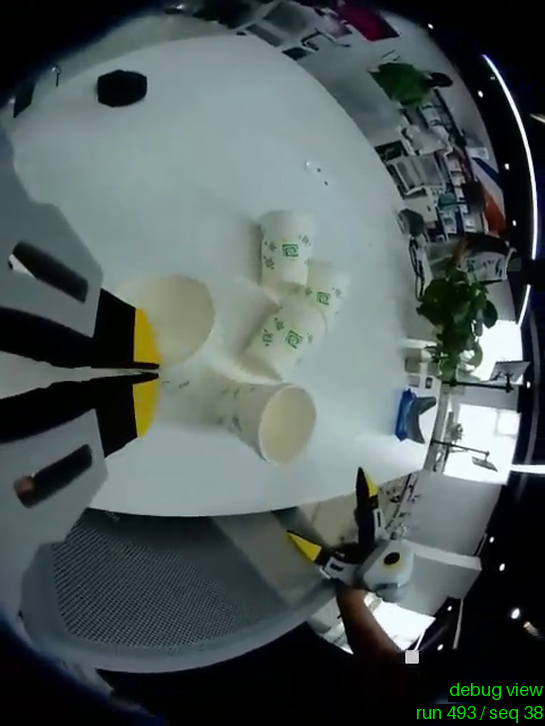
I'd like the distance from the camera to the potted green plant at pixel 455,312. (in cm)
54.0cm
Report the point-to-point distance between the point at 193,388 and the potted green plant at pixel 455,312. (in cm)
70.9cm
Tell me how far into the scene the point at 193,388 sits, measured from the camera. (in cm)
24.1cm
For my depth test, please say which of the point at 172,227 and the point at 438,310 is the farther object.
the point at 438,310
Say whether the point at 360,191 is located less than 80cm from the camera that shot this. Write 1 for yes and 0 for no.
1
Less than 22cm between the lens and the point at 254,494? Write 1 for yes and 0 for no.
0
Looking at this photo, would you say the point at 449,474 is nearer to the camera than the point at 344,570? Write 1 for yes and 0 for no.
0
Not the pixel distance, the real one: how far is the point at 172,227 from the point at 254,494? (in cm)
35.4cm
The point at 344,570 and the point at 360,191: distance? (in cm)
79.7cm
